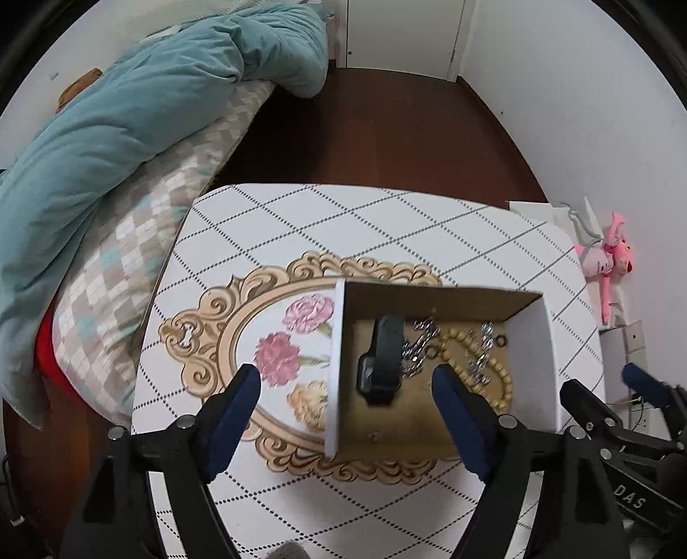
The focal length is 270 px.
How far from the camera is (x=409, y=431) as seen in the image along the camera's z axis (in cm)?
19.9

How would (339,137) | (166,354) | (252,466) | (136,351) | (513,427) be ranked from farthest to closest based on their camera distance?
(339,137)
(136,351)
(166,354)
(252,466)
(513,427)

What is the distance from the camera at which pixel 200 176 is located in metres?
0.352

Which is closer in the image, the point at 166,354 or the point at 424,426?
the point at 424,426

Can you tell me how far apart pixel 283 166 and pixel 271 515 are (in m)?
1.082

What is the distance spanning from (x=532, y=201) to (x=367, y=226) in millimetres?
1122

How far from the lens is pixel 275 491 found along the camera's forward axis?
171mm

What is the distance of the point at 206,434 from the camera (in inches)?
2.57

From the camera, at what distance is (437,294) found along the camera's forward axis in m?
0.195

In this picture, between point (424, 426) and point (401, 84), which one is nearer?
point (424, 426)

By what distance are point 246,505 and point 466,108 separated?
2.003 meters

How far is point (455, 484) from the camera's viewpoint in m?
0.174

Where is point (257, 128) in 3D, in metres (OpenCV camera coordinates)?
(-0.428, -0.759, 1.135)

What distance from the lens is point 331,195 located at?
1.033ft

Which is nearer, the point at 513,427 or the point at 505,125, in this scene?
the point at 513,427

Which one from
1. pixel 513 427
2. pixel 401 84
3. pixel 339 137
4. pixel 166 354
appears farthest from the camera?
pixel 401 84

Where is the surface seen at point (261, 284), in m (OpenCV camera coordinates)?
(-0.082, 0.005, 0.260)

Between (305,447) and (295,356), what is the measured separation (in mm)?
82

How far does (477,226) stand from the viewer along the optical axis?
30.3cm

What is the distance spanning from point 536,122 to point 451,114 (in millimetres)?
568

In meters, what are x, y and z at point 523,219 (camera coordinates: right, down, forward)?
(0.257, -0.090, 0.316)

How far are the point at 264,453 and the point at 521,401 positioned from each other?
237 mm

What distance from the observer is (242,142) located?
3.534 feet
